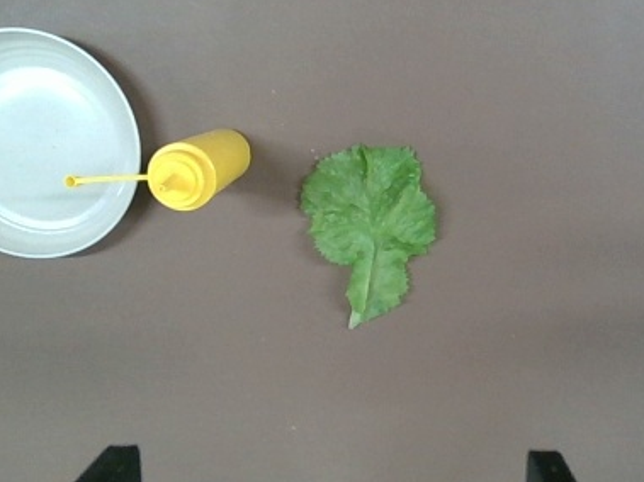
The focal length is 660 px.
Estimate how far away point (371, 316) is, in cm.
61.6
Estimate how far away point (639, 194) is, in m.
0.596
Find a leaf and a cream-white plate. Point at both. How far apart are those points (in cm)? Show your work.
Leaf: at (369, 211), depth ~ 58.3 cm
Cream-white plate: at (17, 109), depth ~ 57.4 cm
Difference across the image ~ 32.2 cm
Depth difference = 58.3 - 57.4 = 0.9 cm
Straight-line distance = sqrt(difference across the image**2 + depth difference**2) = sqrt(32.2**2 + 0.9**2) = 32.2 cm
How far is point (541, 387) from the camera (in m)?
0.638
